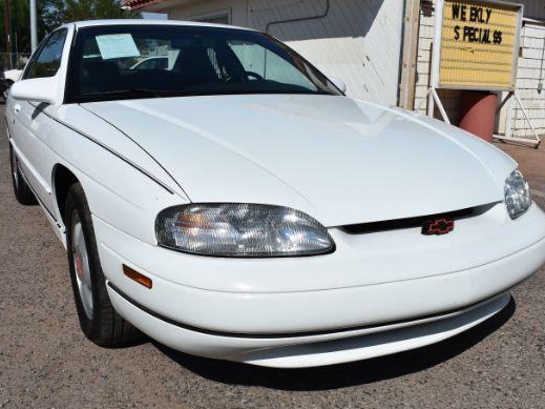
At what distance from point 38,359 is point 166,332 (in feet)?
2.86

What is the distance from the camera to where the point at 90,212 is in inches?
90.8

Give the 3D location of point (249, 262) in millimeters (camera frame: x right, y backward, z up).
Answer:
(-72, -1825, -180)

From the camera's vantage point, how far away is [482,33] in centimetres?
841

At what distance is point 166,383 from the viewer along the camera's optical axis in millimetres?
2295

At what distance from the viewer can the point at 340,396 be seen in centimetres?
222

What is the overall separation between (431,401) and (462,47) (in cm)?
701

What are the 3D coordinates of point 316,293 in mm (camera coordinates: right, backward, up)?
(137, -1819, -278)

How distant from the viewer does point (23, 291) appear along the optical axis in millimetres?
3209

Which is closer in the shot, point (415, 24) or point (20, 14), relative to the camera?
point (415, 24)

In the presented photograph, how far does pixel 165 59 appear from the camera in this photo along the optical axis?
3.33m

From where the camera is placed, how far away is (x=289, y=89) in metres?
3.44

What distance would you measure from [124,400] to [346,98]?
212 centimetres

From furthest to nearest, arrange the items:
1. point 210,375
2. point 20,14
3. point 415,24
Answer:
point 20,14 → point 415,24 → point 210,375

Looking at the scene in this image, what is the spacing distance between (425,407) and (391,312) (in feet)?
1.65

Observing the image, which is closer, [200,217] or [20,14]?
[200,217]

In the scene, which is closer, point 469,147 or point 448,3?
point 469,147

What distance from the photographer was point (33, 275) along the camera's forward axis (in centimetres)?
343

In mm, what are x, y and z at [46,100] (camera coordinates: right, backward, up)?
(-1132, -2944, 521)

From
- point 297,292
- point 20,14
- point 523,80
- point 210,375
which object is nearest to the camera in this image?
point 297,292

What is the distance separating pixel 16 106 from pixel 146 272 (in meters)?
2.91

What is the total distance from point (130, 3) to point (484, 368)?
44.8 ft

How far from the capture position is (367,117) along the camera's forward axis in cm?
292
